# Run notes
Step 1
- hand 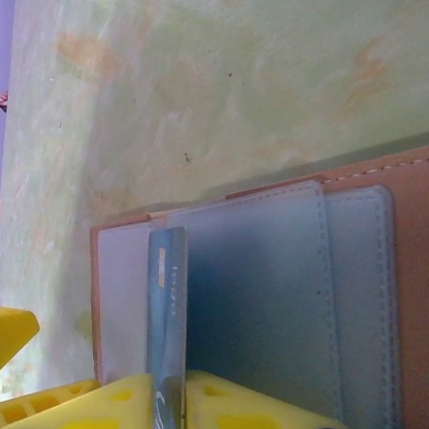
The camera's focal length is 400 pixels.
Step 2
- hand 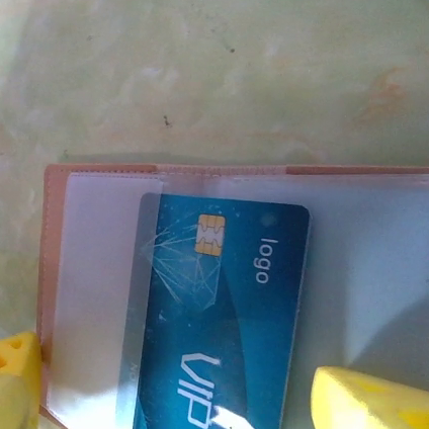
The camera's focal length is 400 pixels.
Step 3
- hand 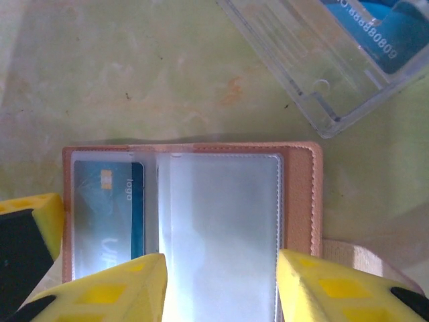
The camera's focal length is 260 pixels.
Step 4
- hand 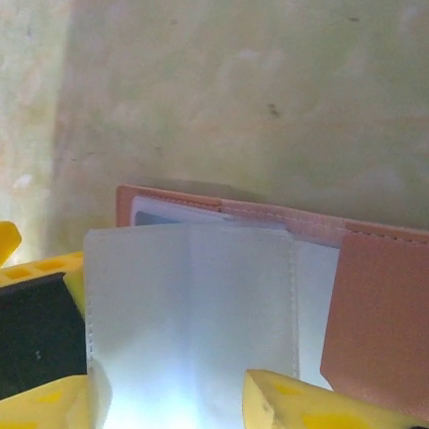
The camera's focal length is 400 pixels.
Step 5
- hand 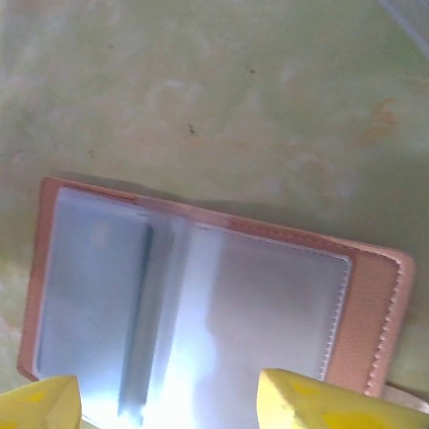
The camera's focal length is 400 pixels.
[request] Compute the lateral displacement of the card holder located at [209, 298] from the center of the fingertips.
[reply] right 16 millimetres
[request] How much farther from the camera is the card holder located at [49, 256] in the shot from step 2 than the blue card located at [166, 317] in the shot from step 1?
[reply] 63 millimetres
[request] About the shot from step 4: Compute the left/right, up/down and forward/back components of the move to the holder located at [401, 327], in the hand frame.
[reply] right 56 millimetres, then up 13 millimetres, then forward 7 millimetres
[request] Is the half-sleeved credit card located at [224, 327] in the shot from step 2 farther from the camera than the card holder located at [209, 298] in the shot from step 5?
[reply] no
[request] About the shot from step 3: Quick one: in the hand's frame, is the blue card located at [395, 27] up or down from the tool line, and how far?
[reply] up 77 millimetres
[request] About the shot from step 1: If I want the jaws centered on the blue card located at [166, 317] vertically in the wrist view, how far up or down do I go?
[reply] up 9 millimetres
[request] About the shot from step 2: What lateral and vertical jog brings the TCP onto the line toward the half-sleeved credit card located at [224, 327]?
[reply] right 16 millimetres, then up 3 millimetres
